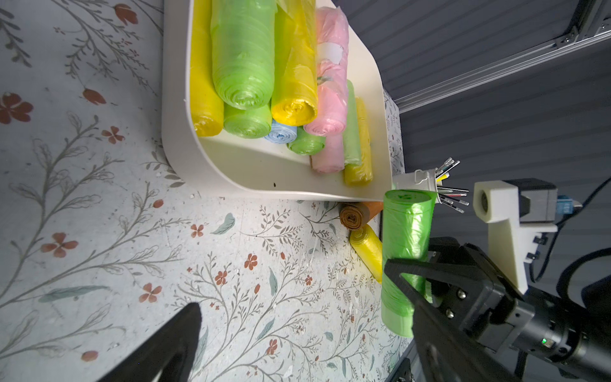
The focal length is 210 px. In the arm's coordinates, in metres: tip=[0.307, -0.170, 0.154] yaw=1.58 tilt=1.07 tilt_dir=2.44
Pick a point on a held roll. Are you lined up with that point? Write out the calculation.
Held roll: pixel (406, 231)
Spot straight below the gripper: (180, 284)
Gap right in the image ≈ 0.129 m
Gap up in the image ≈ 0.041 m
Image right, in the arm's axes = (cos(yaw), sin(yaw)) = (cos(1.58), sin(1.58)) = (-0.009, 1.000)
Image up, in the arm's axes = (-sin(yaw), cos(yaw)) = (-1.000, -0.009)
Move = gap right · image right + gap up · image up = 0.129 · (-0.009, 1.000) + 0.041 · (-1.000, -0.009) = (-0.042, 0.129) m
Goal = tip + move = (0.307, -0.170) + (-0.042, 0.129) = (0.265, -0.041) m
Distance to move = √((-0.042)² + 0.129²) = 0.136 m
Lined up (within 0.02 m)? 0.136 ≥ 0.02, so no
